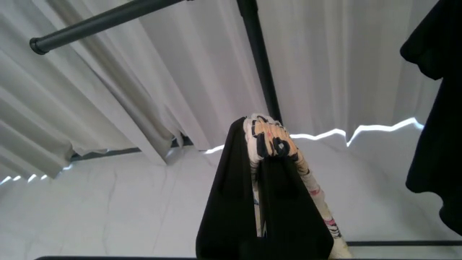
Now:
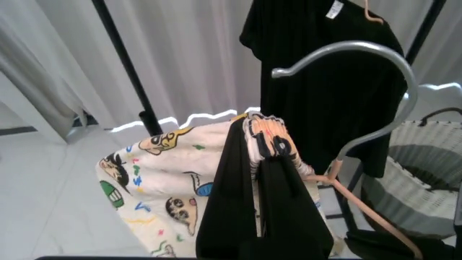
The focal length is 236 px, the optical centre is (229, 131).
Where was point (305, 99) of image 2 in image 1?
out of view
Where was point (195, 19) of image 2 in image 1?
[304, 31]
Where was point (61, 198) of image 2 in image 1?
[164, 222]
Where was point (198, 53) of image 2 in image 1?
[303, 69]
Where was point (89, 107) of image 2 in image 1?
[186, 130]
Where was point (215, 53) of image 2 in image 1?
[324, 67]
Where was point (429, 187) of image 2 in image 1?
out of view
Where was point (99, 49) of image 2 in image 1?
[199, 74]
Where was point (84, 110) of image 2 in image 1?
[181, 132]
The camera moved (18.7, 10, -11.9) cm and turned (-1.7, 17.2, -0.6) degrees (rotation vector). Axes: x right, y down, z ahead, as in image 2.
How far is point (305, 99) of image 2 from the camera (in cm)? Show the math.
Match in image 1: out of view, so can't triangulate
Depth: about 62.5 cm
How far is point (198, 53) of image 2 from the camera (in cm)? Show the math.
Match in image 1: (303, 69)
Lens distortion: small
With the camera's turn undone = (303, 69) rotated by (1.7, -17.2, 0.6) degrees = (231, 65)
Parallax in x = 231 - 198 = 33 px
Pixels from centre = 231 - 229 = 2 px
Depth = (focal length * move right - pixels from centre * move ahead) / parallax = (236 * 18.7 - 2 * (-11.9)) / 33 = (4413.2 - (-23.8)) / 33 = 4437 / 33 = 134.5 cm
